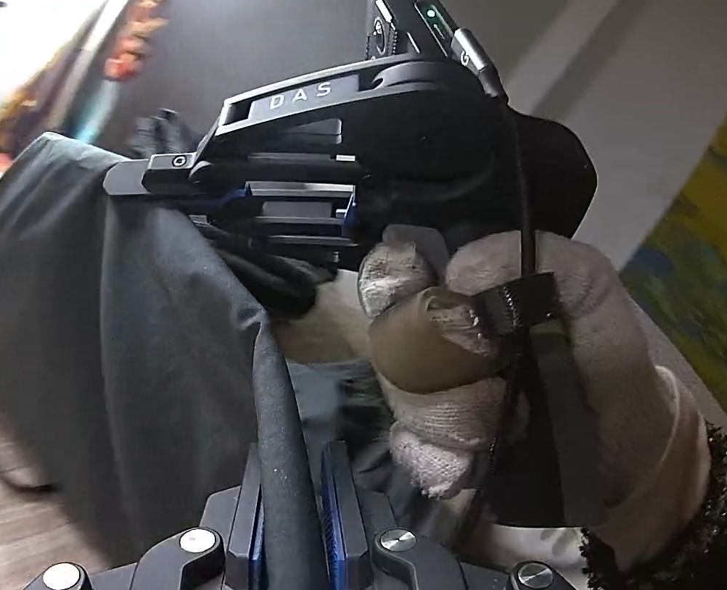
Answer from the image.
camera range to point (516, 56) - 109 centimeters.
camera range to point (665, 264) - 116 centimeters.
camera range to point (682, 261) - 113 centimeters.
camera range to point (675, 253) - 114 centimeters.
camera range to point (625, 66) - 119 centimeters.
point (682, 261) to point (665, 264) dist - 6 centimeters.
